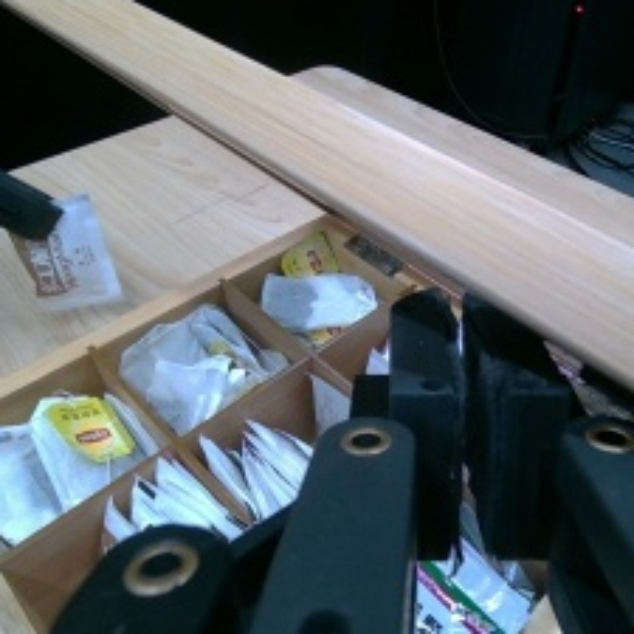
[request] How much distance lies between the yellow tag @ (x=80, y=415) and the white tea packet @ (x=69, y=260), point to point?
[reply] Approximately 13.3cm.
[request] Who's farther from the camera here, the yellow tag @ (x=80, y=415) or the white tea packet @ (x=69, y=260)?
[reply] the white tea packet
[request] Tell me if the yellow tag @ (x=80, y=415) is wider than 0.9cm. Reply YES or NO.
[reply] YES
